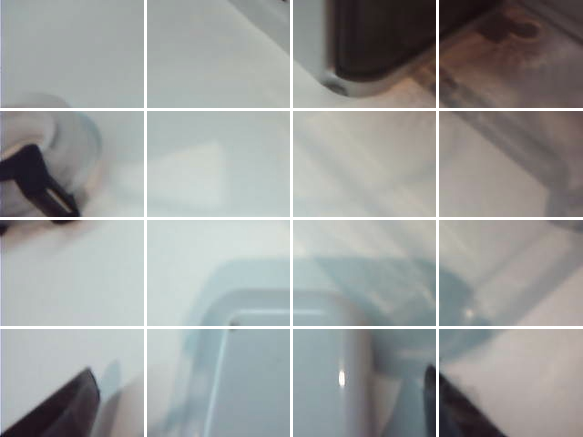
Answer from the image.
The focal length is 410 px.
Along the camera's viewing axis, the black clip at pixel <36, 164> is 5.0 inches out.
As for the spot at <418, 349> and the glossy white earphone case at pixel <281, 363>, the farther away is the spot at <418, 349>.
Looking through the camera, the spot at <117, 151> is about 5.9 inches away.
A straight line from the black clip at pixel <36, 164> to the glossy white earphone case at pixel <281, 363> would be 3.8 inches long.
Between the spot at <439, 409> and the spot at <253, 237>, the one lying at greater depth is the spot at <253, 237>.
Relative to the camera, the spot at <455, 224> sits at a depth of 5.1 inches.
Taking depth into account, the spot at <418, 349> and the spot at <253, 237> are 2.3 inches apart.
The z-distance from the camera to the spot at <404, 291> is 4.7 inches.
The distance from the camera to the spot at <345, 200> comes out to 5.3 inches.
